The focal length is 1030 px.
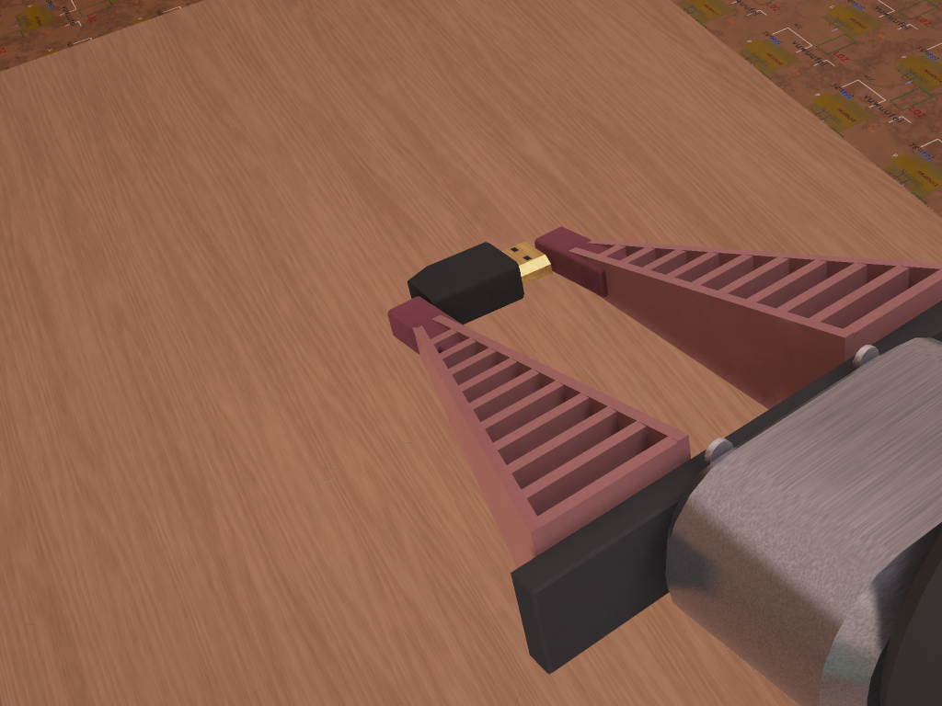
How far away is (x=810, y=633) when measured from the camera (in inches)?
5.27

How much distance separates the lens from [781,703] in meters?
0.513

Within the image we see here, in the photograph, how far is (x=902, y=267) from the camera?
0.639 ft

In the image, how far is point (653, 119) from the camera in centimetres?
80.2

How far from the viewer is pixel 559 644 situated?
15.6 cm

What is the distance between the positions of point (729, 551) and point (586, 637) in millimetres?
28

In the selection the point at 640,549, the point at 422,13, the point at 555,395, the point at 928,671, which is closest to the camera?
the point at 928,671

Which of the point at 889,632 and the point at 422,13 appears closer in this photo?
the point at 889,632

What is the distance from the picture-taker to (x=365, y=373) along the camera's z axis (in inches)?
26.30

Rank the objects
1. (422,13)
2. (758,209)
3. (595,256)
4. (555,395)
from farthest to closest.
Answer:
1. (422,13)
2. (758,209)
3. (595,256)
4. (555,395)

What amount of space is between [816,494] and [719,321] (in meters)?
0.067

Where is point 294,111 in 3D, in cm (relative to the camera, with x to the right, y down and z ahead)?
(-14.5, -19.9, 84.7)

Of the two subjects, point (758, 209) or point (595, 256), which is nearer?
point (595, 256)

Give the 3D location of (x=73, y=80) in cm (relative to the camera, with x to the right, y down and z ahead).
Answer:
(-34.9, -23.9, 90.2)

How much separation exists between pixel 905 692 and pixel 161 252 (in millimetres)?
699

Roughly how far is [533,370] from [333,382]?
1.577ft

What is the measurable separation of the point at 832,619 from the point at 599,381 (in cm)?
51.8

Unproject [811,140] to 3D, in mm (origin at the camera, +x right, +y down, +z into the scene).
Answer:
(256, -160, 771)

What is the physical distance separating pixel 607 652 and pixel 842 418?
40.9 centimetres

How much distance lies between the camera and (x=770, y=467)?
0.150m

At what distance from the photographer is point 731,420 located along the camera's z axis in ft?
2.037

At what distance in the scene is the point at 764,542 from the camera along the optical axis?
0.465 ft
